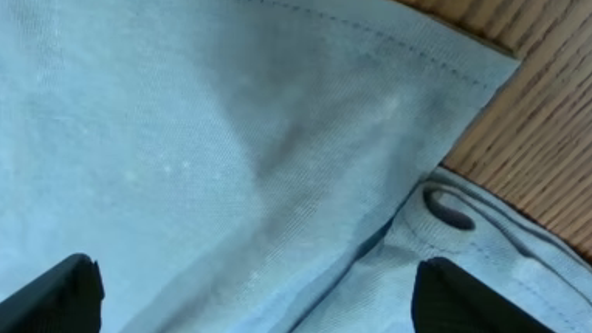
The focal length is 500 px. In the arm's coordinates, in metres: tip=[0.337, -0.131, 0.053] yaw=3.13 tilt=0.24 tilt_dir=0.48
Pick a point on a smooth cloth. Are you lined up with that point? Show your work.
Smooth cloth: pixel (209, 107)
Spot straight below the gripper: (300, 117)
Error right in the picture: about -0.027 m
Error up in the picture: about -0.001 m
Picture right, in the arm's axes = (cos(yaw), sin(yaw)) = (cos(3.13), sin(3.13)) = (-1.000, 0.012)
Picture up, in the arm's axes = (-sin(yaw), cos(yaw)) = (-0.012, -1.000)
Move = error right * picture right + error up * picture up = -0.027 * (-1.000, 0.012) + (-0.001) * (-0.012, -1.000) = (0.027, 0.001) m
Goal = tip + move = (0.337, -0.131) + (0.027, 0.001) = (0.364, -0.130) m
Distance to move = sqrt(0.027^2 + 0.001^2) = 0.027 m
Lined up (within 0.02 m)? 0.027 >= 0.02, so no
